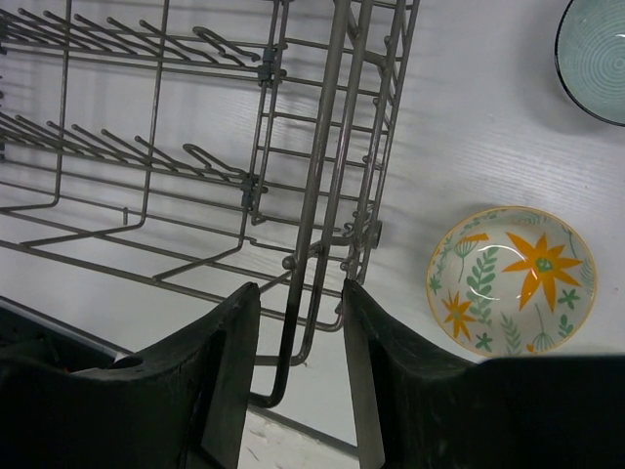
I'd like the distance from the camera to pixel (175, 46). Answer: 38.0 cm
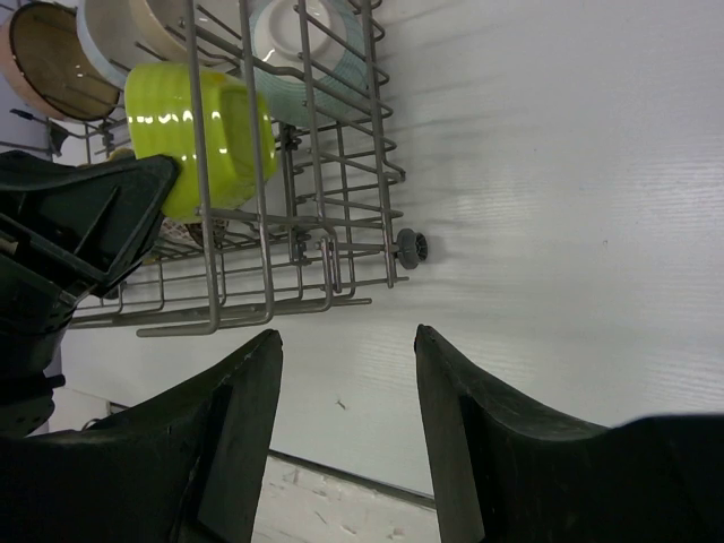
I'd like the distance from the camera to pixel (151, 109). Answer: 24.6 cm
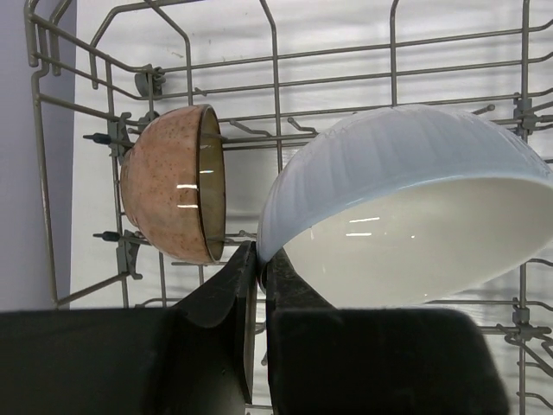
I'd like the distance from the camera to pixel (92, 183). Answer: 39.3 cm
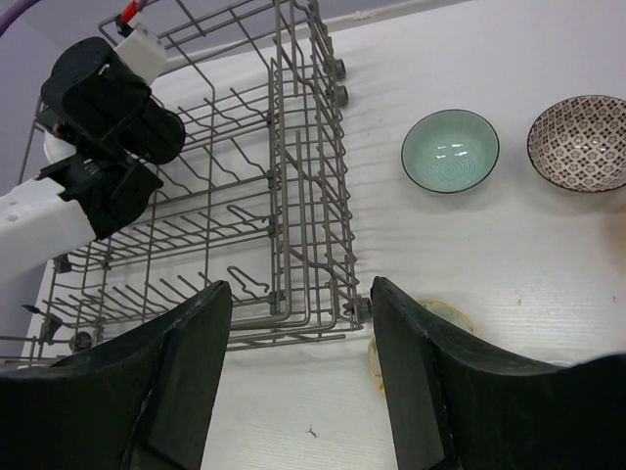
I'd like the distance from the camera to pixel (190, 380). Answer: 10.0 cm
